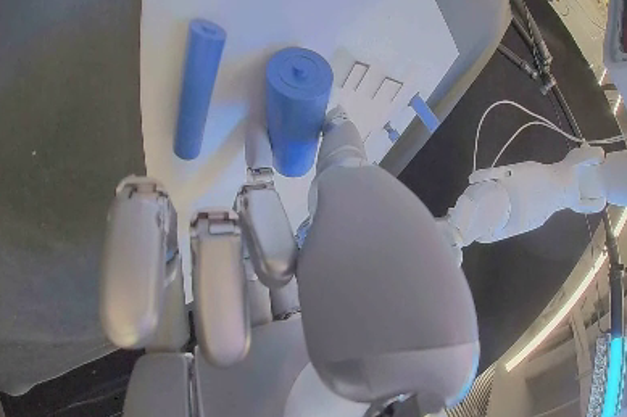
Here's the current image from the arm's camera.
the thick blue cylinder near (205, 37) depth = 6 cm
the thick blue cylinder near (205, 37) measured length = 5 cm
